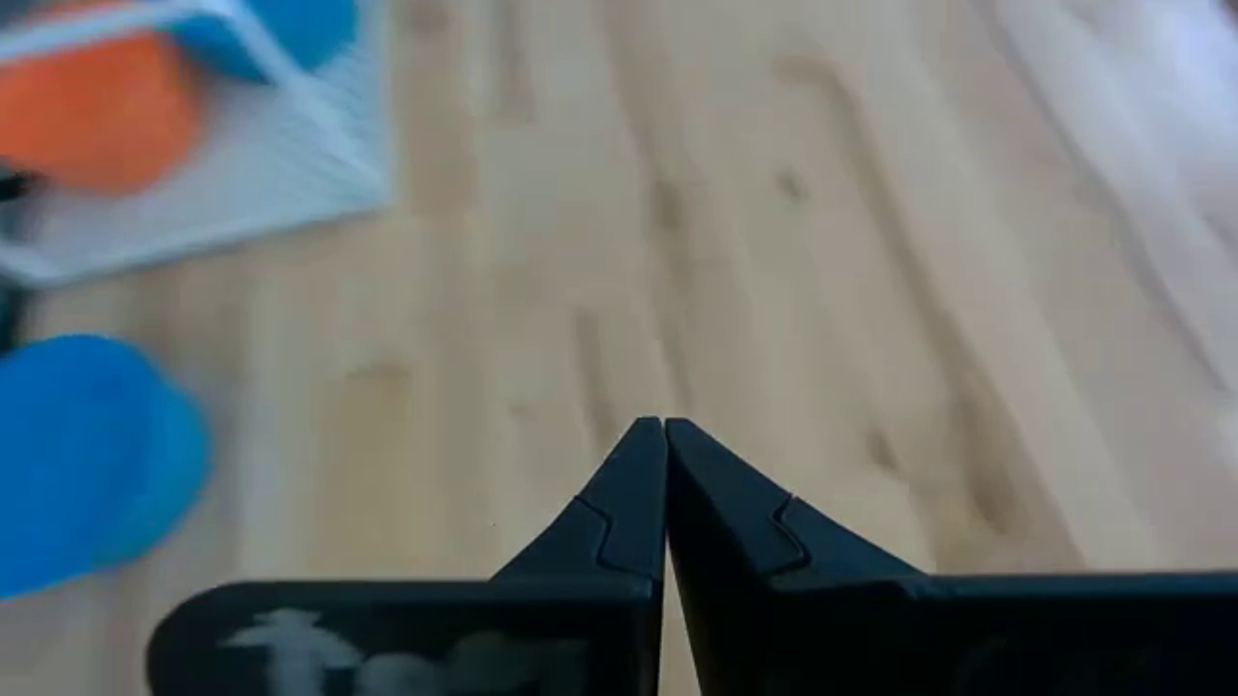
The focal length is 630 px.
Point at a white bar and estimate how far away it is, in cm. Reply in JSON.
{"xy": [62, 37], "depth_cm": 24.3}
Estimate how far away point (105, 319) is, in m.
0.36
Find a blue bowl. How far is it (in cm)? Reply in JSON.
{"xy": [105, 447], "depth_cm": 32.6}
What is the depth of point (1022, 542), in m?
0.26
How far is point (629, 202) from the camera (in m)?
0.34
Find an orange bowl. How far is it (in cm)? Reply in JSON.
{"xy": [101, 99], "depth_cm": 36.9}
